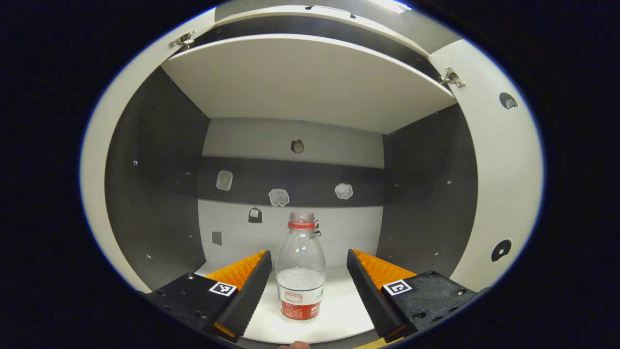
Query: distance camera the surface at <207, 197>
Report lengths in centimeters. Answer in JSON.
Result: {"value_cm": 30}
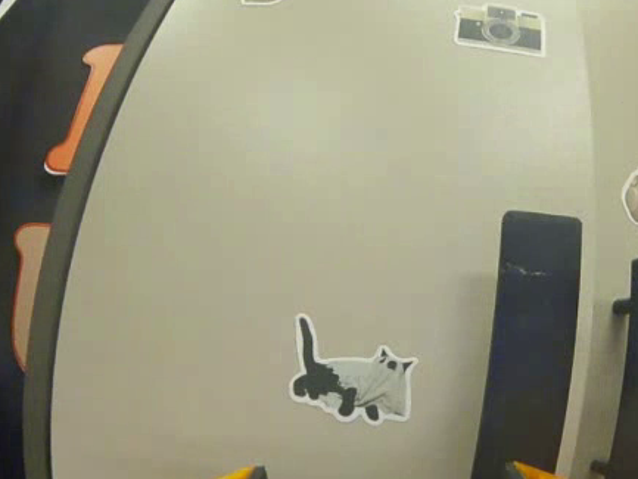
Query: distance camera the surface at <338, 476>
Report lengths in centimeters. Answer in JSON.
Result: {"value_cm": 19}
